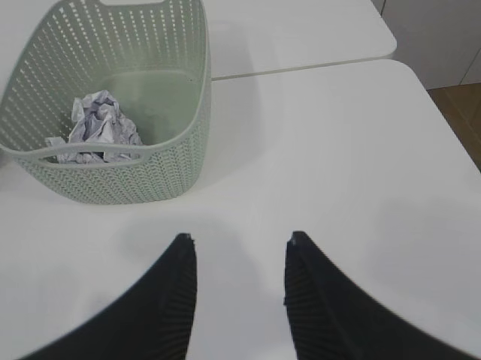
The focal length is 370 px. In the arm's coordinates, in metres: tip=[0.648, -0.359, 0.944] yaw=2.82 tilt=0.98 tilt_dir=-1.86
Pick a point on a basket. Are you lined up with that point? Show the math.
Basket: at (113, 180)
Where the gripper would land, going straight down: (245, 325)
Offset right in the image ~ -0.095 m
Offset up in the image ~ 0.095 m
Image right, in the arm's axes = (cos(yaw), sin(yaw)) = (cos(2.82), sin(2.82)) = (-0.949, 0.316)
Image up, in the arm's axes = (-sin(yaw), cos(yaw)) = (-0.316, -0.949)
Move = offset right * image right + offset up * image up = -0.095 * (-0.949, 0.316) + 0.095 * (-0.316, -0.949) = (0.060, -0.120) m
Goal = tip + move = (0.648, -0.359) + (0.060, -0.120) = (0.708, -0.479) m
Distance to move = sqrt(0.060**2 + (-0.120)**2) = 0.134 m
Lined up (within 0.02 m)? 0.134 >= 0.02, so no
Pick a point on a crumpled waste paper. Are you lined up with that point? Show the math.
Crumpled waste paper: at (98, 124)
Where the gripper would land, going straight down: (245, 325)
Offset right in the image ~ -0.127 m
Offset up in the image ~ 0.164 m
Image right, in the arm's axes = (cos(yaw), sin(yaw)) = (cos(2.82), sin(2.82)) = (-0.949, 0.316)
Image up, in the arm's axes = (-sin(yaw), cos(yaw)) = (-0.316, -0.949)
Move = offset right * image right + offset up * image up = -0.127 * (-0.949, 0.316) + 0.164 * (-0.316, -0.949) = (0.069, -0.196) m
Goal = tip + move = (0.648, -0.359) + (0.069, -0.196) = (0.717, -0.555) m
Distance to move = sqrt(0.069**2 + (-0.196)**2) = 0.208 m
Lined up (within 0.02 m)? 0.208 >= 0.02, so no
